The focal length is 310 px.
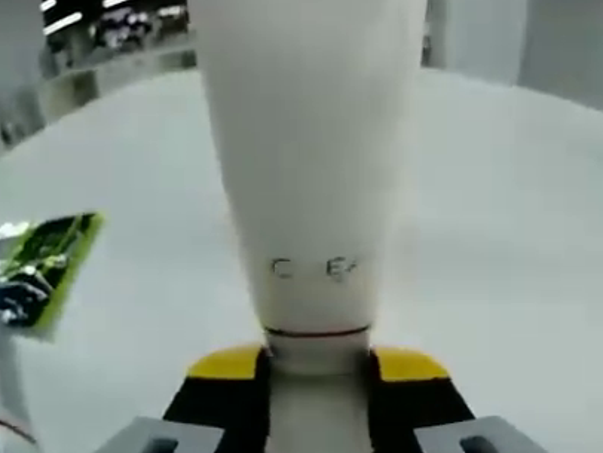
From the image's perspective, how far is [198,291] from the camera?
0.523ft

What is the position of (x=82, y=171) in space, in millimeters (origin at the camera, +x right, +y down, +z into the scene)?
(-253, -59, 296)

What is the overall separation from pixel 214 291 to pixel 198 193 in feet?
0.350

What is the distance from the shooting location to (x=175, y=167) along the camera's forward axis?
0.282 metres

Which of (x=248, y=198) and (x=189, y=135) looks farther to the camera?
(x=189, y=135)

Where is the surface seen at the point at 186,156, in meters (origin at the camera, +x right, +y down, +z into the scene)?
(-0.117, -0.070, 0.300)

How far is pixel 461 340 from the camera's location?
0.126 metres

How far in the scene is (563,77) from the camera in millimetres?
1977

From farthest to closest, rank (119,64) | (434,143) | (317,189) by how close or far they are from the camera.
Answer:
(119,64) → (434,143) → (317,189)

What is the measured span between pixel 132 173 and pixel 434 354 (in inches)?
11.63

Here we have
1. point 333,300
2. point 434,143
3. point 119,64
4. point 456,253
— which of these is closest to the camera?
point 333,300

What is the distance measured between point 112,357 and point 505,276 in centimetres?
21.5

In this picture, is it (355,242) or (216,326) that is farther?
(216,326)

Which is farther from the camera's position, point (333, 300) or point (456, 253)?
point (456, 253)

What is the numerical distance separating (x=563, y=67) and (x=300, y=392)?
346.7 centimetres

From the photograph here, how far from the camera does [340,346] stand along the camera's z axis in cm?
10.6

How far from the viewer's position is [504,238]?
18.1 centimetres

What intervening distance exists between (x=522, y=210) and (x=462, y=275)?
0.104 meters

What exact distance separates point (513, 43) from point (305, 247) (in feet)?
9.058

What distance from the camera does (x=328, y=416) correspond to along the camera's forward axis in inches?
4.15

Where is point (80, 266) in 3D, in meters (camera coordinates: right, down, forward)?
(-0.148, 0.028, 0.173)

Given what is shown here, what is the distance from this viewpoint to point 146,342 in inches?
5.23

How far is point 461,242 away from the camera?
0.595ft
